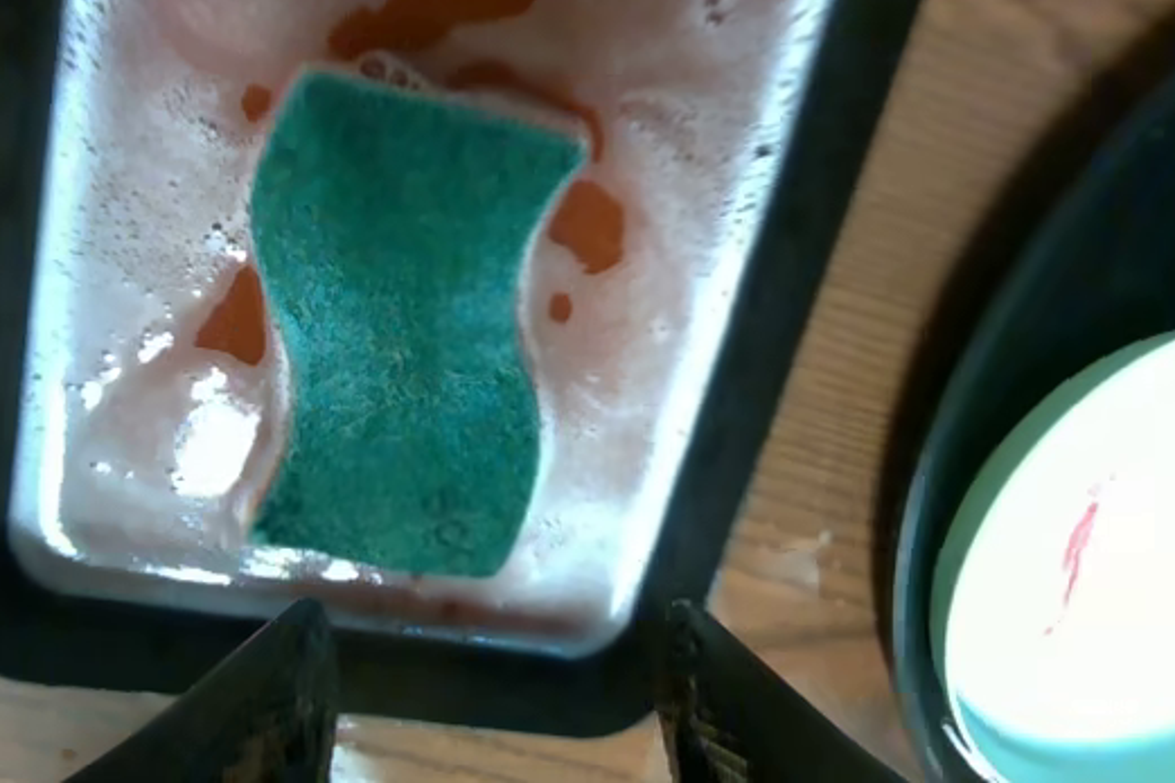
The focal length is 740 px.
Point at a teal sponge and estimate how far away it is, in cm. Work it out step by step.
Position in the image: (409, 183)
Opposite edges: (360, 560), (430, 96)
Span in the image = sqrt((430 - 360)^2 + (560 - 96)^2) = 469 px
Actual span: about 11.6 cm
Depth = focal length * actual span / span in the image = 740 * 11.6 / 469 = 18.3 cm
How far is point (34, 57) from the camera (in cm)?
15.4
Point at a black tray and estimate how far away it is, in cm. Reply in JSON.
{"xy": [43, 637], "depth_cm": 17.9}
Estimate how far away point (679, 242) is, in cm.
19.7
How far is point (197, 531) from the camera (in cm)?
19.7
